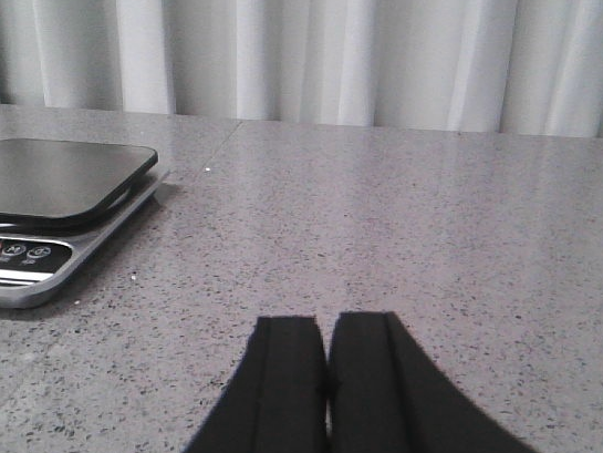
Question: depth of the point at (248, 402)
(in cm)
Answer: I'd say 8 centimetres.

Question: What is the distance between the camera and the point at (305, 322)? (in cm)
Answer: About 10 centimetres from the camera.

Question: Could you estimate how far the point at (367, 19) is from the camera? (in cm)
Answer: The point at (367, 19) sits about 64 centimetres away.

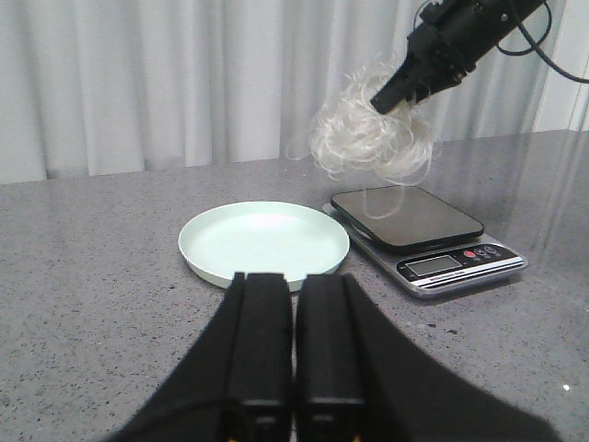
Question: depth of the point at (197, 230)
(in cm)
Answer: I'd say 51 centimetres.

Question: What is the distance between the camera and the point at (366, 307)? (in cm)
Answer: About 10 centimetres from the camera.

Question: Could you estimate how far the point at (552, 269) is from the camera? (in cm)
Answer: The point at (552, 269) sits about 49 centimetres away.

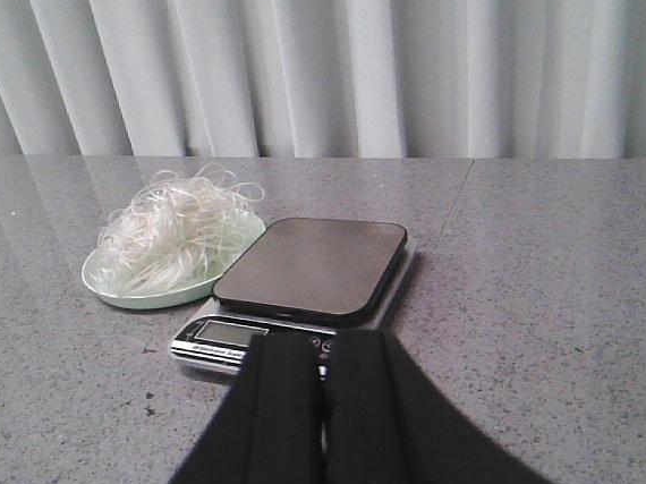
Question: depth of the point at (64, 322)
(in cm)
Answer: I'd say 51 centimetres.

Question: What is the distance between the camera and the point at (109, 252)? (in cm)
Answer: About 53 centimetres from the camera.

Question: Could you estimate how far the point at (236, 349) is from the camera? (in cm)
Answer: The point at (236, 349) sits about 41 centimetres away.

